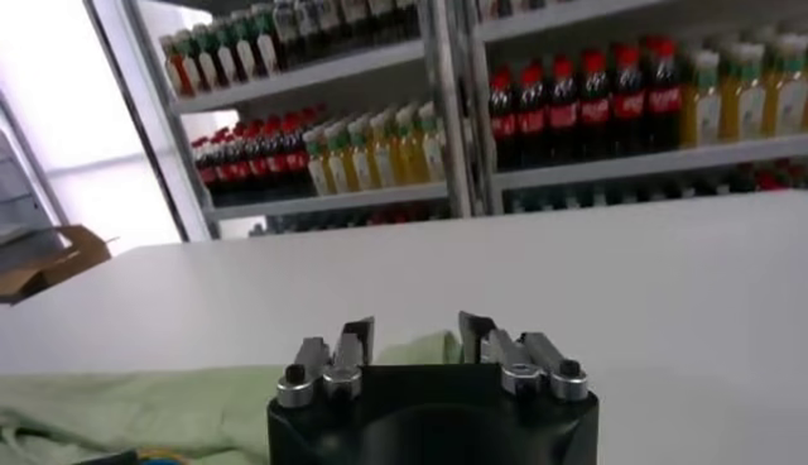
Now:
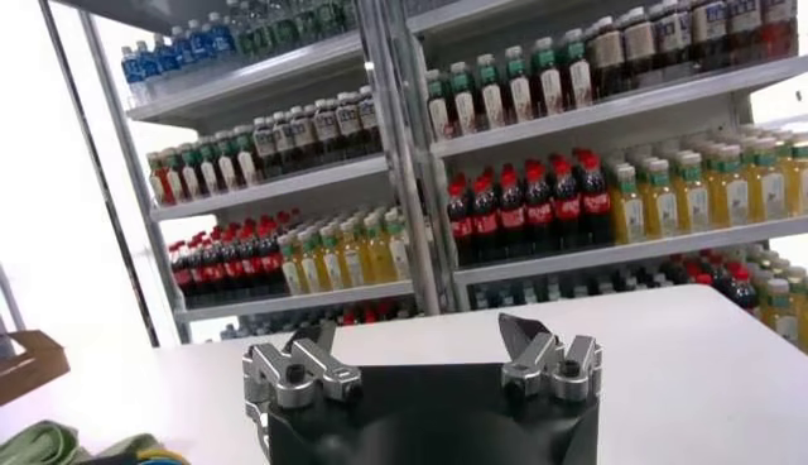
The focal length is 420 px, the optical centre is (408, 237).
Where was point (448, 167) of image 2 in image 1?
[491, 55]
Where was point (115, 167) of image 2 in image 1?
[128, 55]
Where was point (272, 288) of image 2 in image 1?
[298, 188]
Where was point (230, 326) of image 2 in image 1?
[258, 226]
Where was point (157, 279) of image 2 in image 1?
[182, 178]
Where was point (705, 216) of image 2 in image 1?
[797, 117]
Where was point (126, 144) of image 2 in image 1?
[139, 29]
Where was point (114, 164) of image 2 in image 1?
[127, 52]
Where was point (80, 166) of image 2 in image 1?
[95, 56]
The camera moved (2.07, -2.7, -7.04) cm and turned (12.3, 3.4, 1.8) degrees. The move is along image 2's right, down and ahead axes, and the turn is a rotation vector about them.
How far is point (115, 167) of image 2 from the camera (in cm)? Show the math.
In image 1: (128, 55)
Lens distortion: small
With the camera's turn undone = (128, 55) rotated by (-12.3, -3.4, -1.8) degrees = (106, 158)
Parallax in x = 106 − 115 = -9 px, too small to triangulate
Depth by eye ≈ 216.0 cm
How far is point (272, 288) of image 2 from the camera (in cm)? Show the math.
In image 1: (298, 188)
Lens distortion: small
With the camera's turn undone = (298, 188) rotated by (-12.3, -3.4, -1.8) degrees = (271, 282)
Parallax in y = 282 − 288 = -6 px, too small to triangulate
Depth by eye ≈ 135.1 cm
